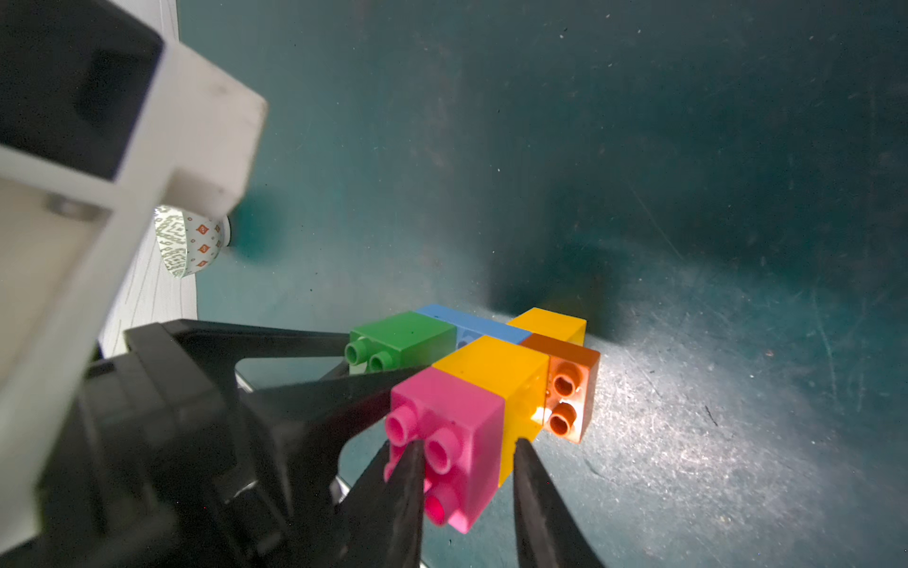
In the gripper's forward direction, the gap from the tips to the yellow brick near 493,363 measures 3.0 cm.
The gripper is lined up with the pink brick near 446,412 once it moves 0.5 cm left and 1.6 cm up.
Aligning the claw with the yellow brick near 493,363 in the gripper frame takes 1.1 cm right and 1.0 cm up.
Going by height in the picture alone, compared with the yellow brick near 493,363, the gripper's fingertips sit lower.
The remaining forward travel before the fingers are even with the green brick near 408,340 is 5.3 cm.
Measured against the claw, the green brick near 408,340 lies left.
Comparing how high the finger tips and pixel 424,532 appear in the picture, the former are higher.
